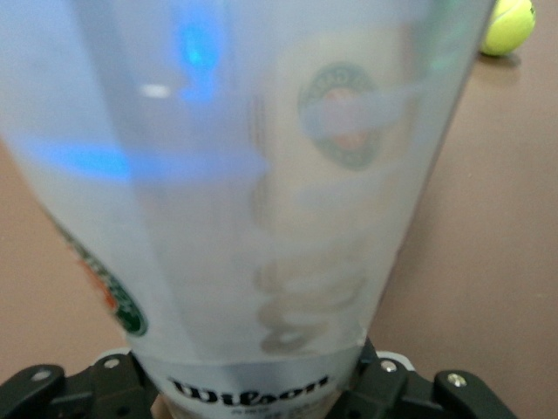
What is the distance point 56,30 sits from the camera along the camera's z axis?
86 millimetres

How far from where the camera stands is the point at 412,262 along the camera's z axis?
0.705 ft

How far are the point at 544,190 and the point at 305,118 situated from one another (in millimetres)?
255

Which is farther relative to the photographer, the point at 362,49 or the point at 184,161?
the point at 362,49

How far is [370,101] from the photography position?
154 millimetres

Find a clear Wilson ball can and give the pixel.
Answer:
(262, 175)

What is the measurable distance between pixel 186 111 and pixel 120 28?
0.027 m

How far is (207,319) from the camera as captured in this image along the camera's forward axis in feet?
0.301

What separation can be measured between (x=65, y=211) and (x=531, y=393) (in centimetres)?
21.6

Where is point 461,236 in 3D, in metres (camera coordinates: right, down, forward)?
(0.124, 0.016, 0.231)

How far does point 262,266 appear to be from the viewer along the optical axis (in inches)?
3.78

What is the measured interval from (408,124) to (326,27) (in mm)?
99

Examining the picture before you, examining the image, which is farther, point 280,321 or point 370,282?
point 370,282

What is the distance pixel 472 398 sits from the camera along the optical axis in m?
0.094

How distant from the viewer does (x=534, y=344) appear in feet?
0.597

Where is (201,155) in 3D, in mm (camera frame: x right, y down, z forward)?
(-22, -16, 92)

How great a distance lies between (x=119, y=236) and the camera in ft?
0.297

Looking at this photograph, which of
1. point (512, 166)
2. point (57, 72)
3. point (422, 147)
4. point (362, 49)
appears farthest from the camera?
point (512, 166)
